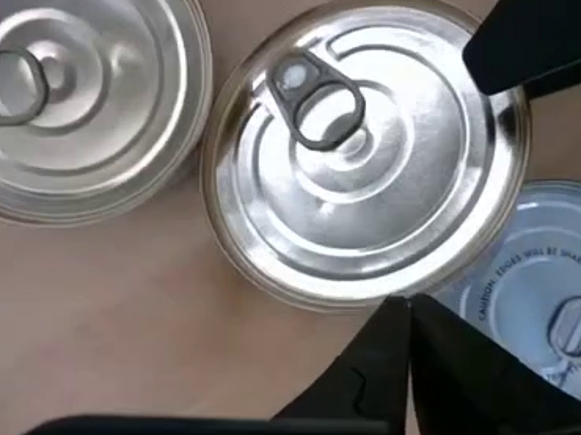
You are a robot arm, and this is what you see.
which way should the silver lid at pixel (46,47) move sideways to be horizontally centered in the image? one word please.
right
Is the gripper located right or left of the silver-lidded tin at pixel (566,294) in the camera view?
left
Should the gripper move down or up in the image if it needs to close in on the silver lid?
up
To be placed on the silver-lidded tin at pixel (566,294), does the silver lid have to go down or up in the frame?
down
